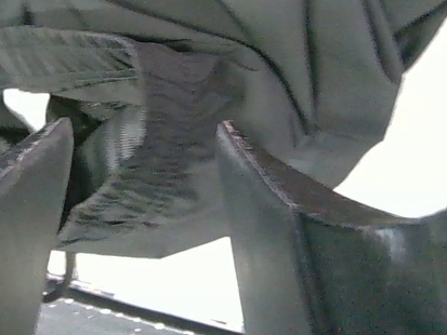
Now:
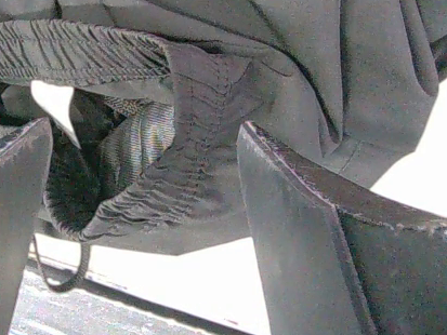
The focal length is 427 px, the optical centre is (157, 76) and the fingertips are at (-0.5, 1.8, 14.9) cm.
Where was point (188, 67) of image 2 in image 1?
[157, 67]
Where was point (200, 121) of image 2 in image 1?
[170, 120]
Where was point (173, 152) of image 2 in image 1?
[144, 151]
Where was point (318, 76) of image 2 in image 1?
[286, 69]
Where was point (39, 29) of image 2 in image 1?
[9, 36]
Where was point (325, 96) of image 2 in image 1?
[294, 89]
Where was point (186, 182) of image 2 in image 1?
[160, 181]
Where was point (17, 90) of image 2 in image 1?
out of view
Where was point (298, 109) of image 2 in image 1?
[268, 103]
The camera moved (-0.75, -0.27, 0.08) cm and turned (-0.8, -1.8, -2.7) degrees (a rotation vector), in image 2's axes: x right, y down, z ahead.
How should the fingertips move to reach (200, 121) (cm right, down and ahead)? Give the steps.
In image 1: (170, 120)
Lens distortion: small
With the camera's turn undone = (170, 120) rotated by (0.8, 1.8, 2.7) degrees = (181, 115)
Shift in x = 181 - 200 = -19 px
Pixels from centre = 181 - 157 = 24 px
Depth = (focal length * move right - pixels from centre * move ahead) / shift = (427 * (-0.75) - 24 * 0.08) / (-19) = (-320.25 - 1.92) / (-19) = -322.17 / (-19) = 17.0 cm
Right of the camera = (x - centre x) * depth / focal length = (200 - 157) * 17.0 / 427 = 1.7 cm
Down from the camera = (y - centre y) * depth / focal length = (121 - 76) * 17.0 / 427 = 1.8 cm
From the fingertips = (right, down, depth) - fingertips = (1.7, 1.8, 17.0) - (-0.5, 1.8, 14.9) = (2.2, 0.0, 2.1) cm
Between the fingers? maybe
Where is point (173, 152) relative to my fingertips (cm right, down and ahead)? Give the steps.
In image 1: (144, 151)
Lens distortion: small
With the camera's turn undone = (144, 151) rotated by (0.8, 1.8, 2.7) degrees = (154, 144)
Shift in x = 154 - 173 = -19 px
Pixels from centre = 154 - 157 = -3 px
Depth = (focal length * move right - pixels from centre * move ahead) / shift = (427 * (-0.75) - (-3) * 0.08) / (-19) = (-320.25 - (-0.24)) / (-19) = -320.01 / (-19) = 16.8 cm
Right of the camera = (x - centre x) * depth / focal length = (173 - 157) * 16.8 / 427 = 0.6 cm
Down from the camera = (y - centre y) * depth / focal length = (152 - 76) * 16.8 / 427 = 3.0 cm
From the fingertips = (right, down, depth) - fingertips = (0.6, 3.0, 16.8) - (-0.5, 1.8, 14.9) = (1.1, 1.2, 1.9) cm
Between the fingers? no
